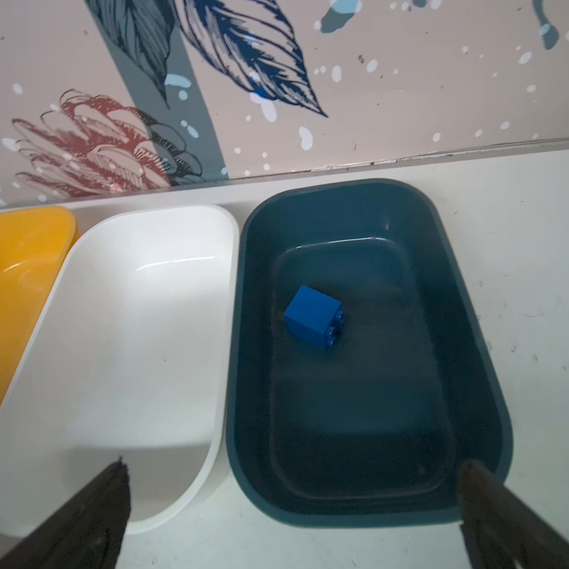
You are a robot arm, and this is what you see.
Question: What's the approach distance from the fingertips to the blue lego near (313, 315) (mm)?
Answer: 169 mm

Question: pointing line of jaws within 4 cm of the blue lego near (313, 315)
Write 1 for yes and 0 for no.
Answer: 0

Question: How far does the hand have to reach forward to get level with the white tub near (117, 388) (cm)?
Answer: 16.5 cm

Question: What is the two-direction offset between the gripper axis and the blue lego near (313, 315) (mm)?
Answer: 18 mm to the right and 51 mm down

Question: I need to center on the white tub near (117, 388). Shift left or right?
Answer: left

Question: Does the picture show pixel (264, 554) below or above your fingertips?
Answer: below

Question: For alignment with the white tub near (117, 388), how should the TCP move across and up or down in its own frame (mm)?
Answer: 155 mm to the left and 119 mm down

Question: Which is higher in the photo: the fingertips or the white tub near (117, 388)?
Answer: the white tub near (117, 388)

